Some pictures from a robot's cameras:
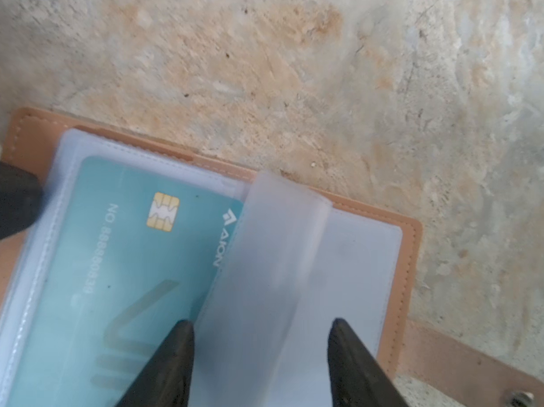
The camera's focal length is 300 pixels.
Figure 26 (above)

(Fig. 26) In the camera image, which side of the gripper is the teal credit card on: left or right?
left
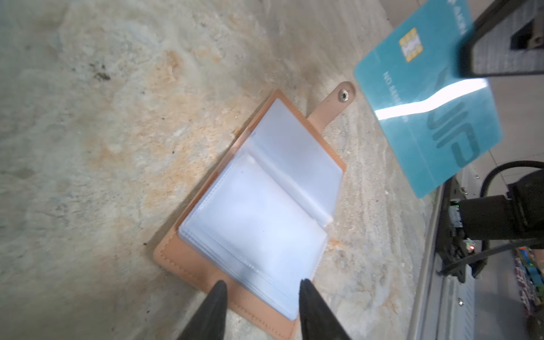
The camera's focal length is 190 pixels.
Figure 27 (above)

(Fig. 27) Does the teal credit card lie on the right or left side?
right
